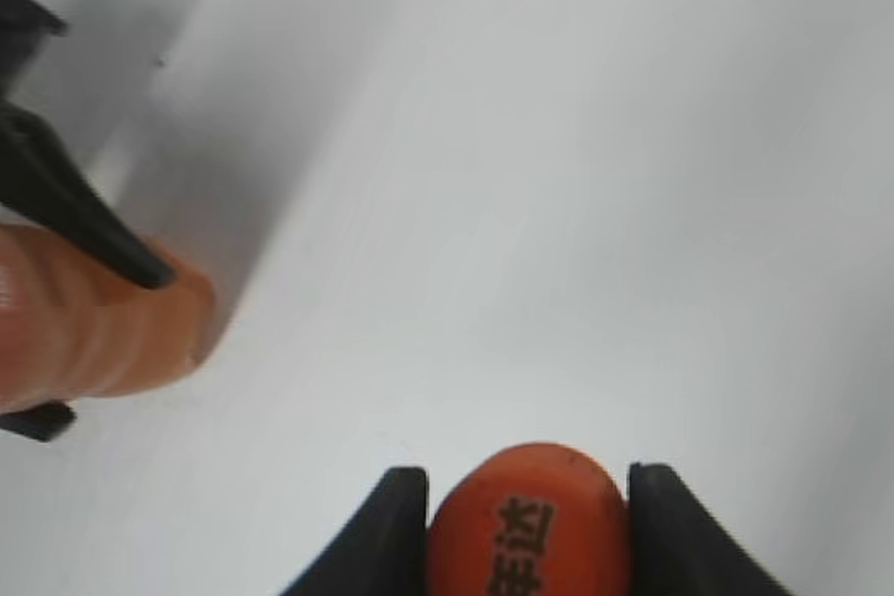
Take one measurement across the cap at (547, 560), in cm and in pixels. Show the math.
Actual size ≈ 2.6 cm
Edge pixels: (428, 560), (628, 560)
Apparent size = 628 - 428 = 200 px
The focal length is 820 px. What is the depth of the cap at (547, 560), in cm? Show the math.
Distance from the camera = focal length * actual size / apparent size = 820 * 2.6 / 200 = 10.7 cm
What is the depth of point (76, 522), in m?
0.335
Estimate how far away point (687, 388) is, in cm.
31.8
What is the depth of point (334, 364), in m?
0.325
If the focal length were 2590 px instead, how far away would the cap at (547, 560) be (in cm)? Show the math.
Distance from the camera = focal length * actual size / apparent size = 2590 * 2.6 / 200 = 33.7 cm
